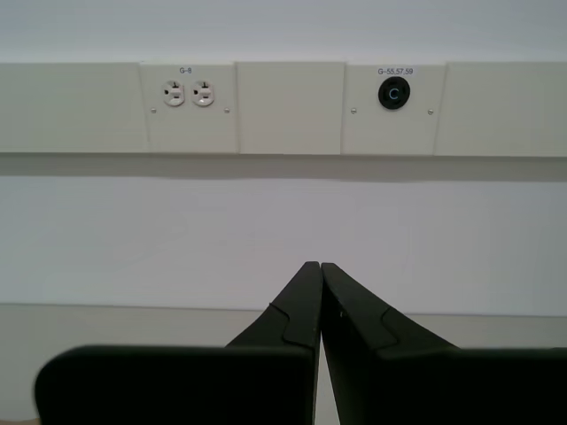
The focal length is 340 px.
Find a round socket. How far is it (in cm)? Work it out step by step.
Location: (394, 88)
Edge pixels: (393, 77), (393, 109)
Size in the image = 109 - 77 = 32 px
True size: about 4.1 cm
Depth = focal length * true size / size in the image = 340 * 4.1 / 32 = 43.6 cm
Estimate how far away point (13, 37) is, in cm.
49.9
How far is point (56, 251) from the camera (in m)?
0.64
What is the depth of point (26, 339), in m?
0.58
